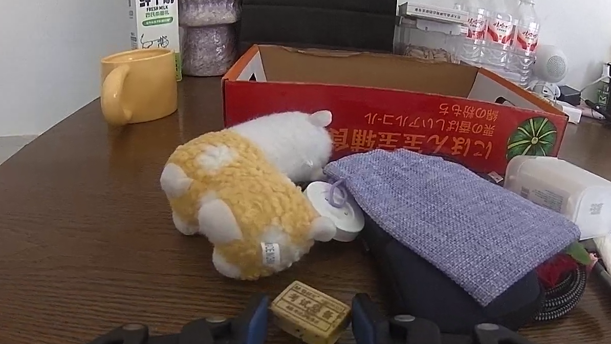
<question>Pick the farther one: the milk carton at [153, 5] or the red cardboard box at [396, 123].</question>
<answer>The milk carton.</answer>
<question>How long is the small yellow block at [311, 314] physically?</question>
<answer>1.3 inches.</answer>
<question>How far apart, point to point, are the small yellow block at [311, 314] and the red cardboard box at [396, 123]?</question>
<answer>8.0 inches.</answer>
